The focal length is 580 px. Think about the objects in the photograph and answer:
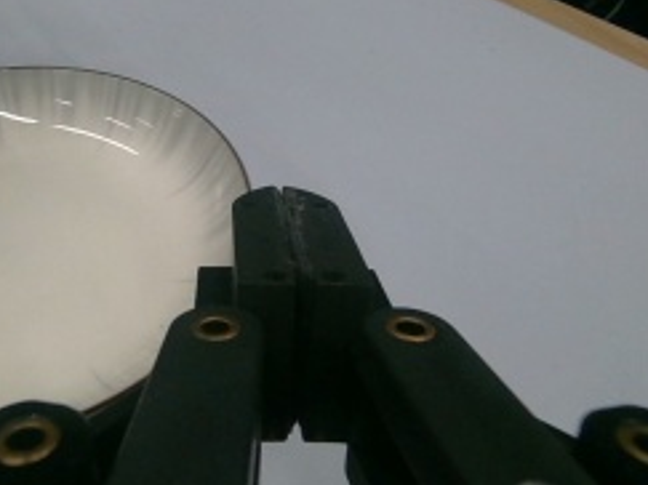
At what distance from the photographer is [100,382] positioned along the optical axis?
0.621 ft

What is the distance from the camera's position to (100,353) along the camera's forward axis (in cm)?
19.8

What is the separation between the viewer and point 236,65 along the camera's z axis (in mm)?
366

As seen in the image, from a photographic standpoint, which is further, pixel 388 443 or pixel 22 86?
pixel 22 86

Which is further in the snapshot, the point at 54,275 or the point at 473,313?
the point at 473,313

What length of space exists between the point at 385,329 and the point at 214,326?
21mm

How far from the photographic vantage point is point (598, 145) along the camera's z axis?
35.5 cm

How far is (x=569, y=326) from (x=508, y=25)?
28.6 centimetres

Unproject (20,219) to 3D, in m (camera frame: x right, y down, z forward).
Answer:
(-0.132, -0.010, 0.235)

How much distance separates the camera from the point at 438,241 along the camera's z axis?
28.0cm

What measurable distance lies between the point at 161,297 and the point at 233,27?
253mm

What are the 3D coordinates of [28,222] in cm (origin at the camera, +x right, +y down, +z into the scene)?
(-12.8, -0.8, 23.5)

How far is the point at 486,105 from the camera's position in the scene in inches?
14.60

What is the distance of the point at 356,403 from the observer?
0.257 ft

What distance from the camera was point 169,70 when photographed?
13.84 inches

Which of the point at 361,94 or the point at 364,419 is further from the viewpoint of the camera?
the point at 361,94

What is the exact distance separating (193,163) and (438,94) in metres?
0.190

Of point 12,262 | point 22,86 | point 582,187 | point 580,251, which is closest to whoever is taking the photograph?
point 12,262

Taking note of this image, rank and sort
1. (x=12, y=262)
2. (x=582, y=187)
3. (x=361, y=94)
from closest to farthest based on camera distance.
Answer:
(x=12, y=262) < (x=582, y=187) < (x=361, y=94)

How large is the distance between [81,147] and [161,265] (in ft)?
0.256

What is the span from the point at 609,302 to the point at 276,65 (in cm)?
23.1

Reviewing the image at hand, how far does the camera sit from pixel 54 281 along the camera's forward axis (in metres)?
0.219

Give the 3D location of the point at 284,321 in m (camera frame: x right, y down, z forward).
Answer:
(-0.006, 0.011, 0.081)
